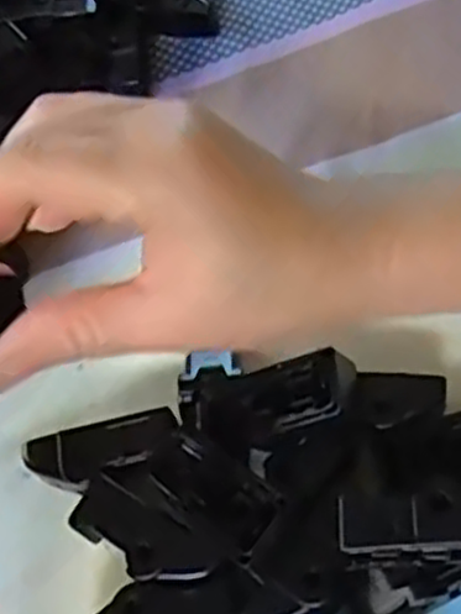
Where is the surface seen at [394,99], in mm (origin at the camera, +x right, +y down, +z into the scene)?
(71, -90, 356)

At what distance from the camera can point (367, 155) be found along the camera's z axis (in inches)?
13.72

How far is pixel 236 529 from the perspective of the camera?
252 mm

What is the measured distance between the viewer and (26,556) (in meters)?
0.299

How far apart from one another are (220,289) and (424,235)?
0.067 metres

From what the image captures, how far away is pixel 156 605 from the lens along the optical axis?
26.7 centimetres

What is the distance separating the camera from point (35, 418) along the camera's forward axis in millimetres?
317

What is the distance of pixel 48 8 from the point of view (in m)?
0.388

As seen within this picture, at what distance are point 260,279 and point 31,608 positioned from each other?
0.433ft

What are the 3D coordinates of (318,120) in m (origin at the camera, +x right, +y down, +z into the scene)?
(0.038, -0.081, 0.359)

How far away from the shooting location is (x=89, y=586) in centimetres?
29.1

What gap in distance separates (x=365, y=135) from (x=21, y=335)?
0.578ft

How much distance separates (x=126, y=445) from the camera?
0.954 feet

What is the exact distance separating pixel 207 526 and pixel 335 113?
185 millimetres

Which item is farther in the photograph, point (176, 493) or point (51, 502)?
point (51, 502)

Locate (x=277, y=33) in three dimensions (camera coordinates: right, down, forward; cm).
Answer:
(2.2, -13.4, 40.2)

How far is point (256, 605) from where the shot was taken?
0.861ft

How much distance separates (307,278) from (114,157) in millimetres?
63

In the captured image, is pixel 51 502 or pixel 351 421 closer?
pixel 351 421

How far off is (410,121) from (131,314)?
0.559ft
